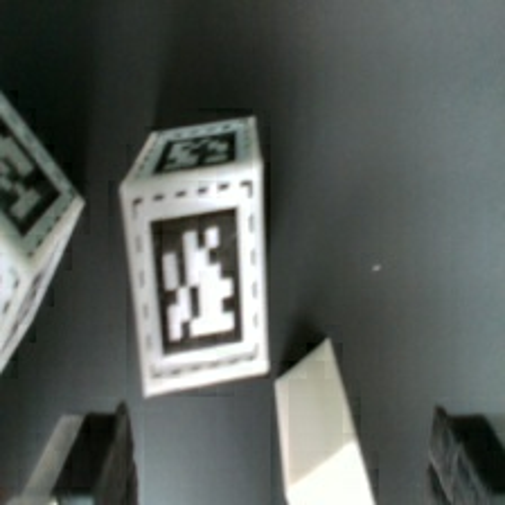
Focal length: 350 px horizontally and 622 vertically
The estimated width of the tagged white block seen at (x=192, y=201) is 3 centimetres.
